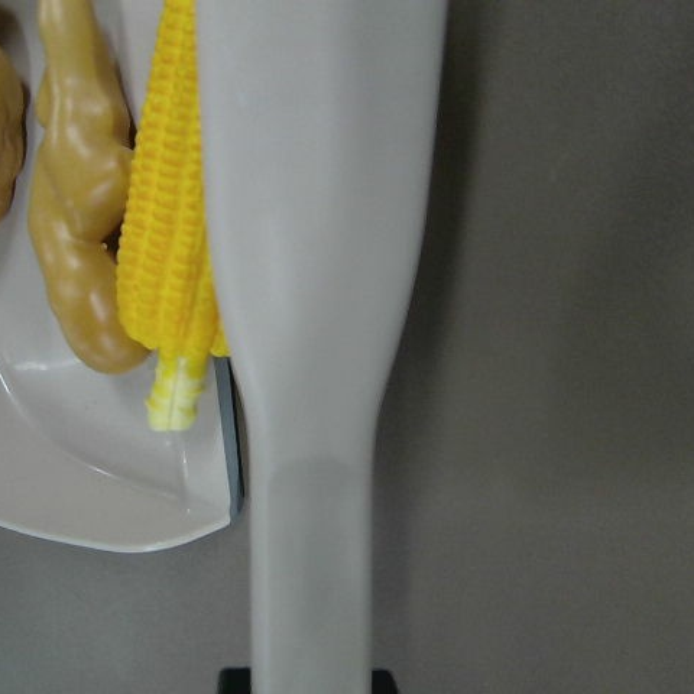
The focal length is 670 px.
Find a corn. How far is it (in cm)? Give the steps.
Pixel: (165, 288)
Endpoints: (149, 79), (181, 429)
Size in pixels = √((181 - 149)² + (429 - 79)²) = 351 px
Physical size ≈ 11.3 cm
Depth = focal length · physical size / size in pixels = 670 · 11.3 / 351 = 21.6 cm
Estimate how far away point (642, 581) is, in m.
0.175
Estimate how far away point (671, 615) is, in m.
0.172
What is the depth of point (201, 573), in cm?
27.9
